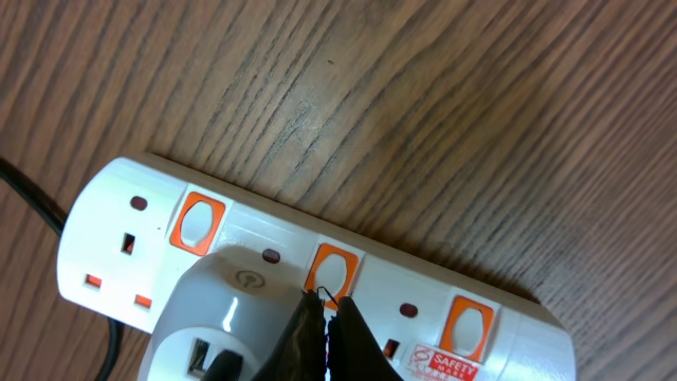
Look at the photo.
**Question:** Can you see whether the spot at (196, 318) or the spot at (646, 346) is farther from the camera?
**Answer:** The spot at (646, 346)

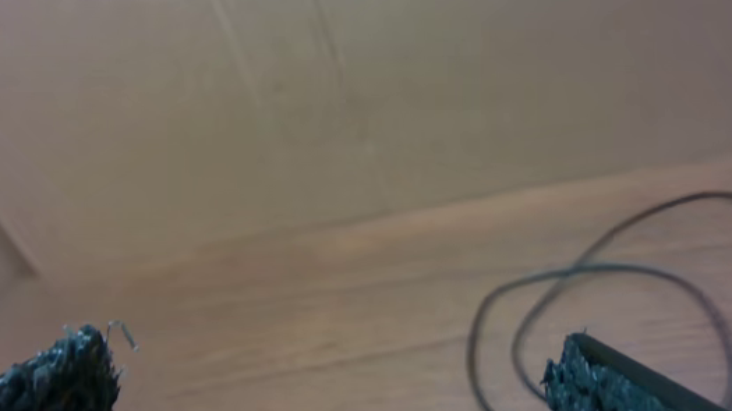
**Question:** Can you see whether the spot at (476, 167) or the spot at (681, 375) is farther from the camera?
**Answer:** The spot at (476, 167)

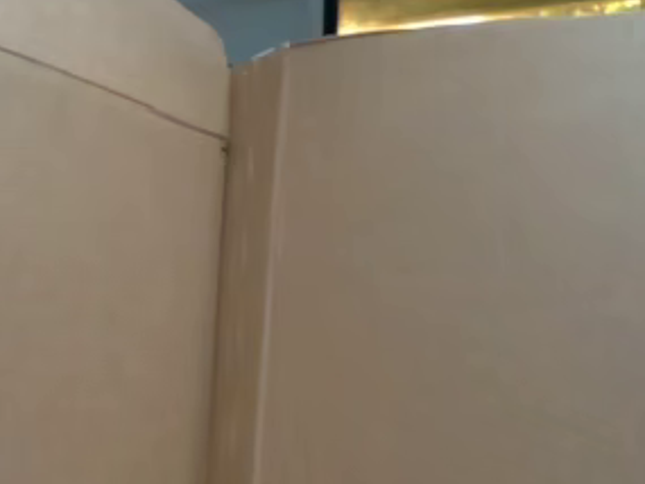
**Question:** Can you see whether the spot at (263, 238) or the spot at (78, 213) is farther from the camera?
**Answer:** The spot at (263, 238)

